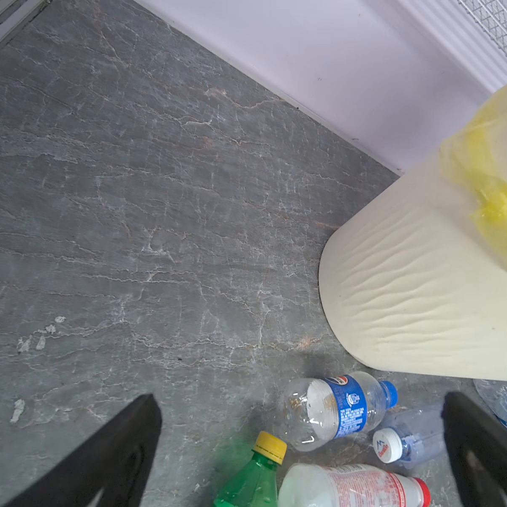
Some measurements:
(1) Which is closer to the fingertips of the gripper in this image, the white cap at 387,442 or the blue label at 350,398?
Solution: the blue label
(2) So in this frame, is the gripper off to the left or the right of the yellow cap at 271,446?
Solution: right
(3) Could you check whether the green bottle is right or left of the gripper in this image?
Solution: left
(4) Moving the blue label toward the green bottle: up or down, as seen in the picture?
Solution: down
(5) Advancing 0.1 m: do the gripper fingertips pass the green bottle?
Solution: yep
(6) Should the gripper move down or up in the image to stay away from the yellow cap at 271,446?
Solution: up
